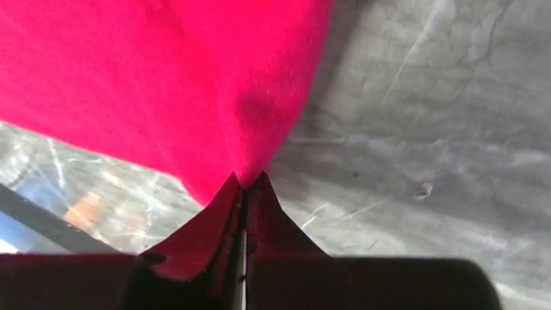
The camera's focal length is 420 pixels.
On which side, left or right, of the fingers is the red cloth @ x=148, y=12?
left
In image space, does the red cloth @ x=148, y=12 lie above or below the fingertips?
above
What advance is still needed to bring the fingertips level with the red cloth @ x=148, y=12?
0.021 meters
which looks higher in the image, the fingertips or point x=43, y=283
the fingertips
